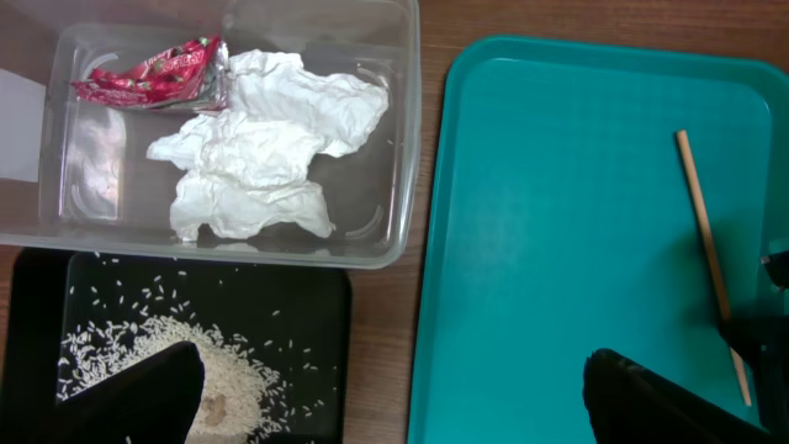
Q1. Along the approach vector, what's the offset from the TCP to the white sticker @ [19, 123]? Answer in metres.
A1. 0.238 metres

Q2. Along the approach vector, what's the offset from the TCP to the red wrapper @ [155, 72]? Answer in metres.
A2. 0.269 metres

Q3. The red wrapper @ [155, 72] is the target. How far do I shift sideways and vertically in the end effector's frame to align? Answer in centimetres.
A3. 19.3 centimetres left, then 4.1 centimetres up

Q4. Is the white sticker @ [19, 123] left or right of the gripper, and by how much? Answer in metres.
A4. 0.291 metres left

